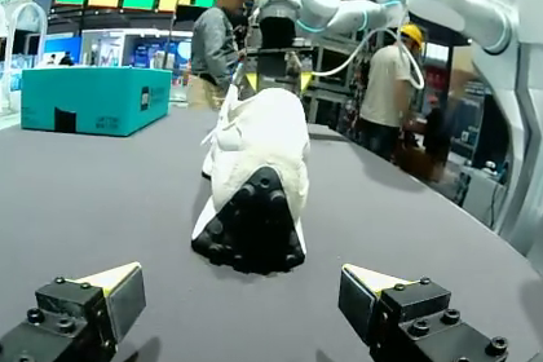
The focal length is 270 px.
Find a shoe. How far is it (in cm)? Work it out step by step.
Location: (247, 230)
Edge pixels: (211, 178), (308, 182)
Apparent size = √((308 − 211)² + (182 − 178)²) = 97 px
Physical size ≈ 6.9 cm
Depth = focal length × physical size / apparent size = 270 × 6.9 / 97 = 19.2 cm
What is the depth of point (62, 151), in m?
0.370
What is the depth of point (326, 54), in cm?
238.7
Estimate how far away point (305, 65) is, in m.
0.504
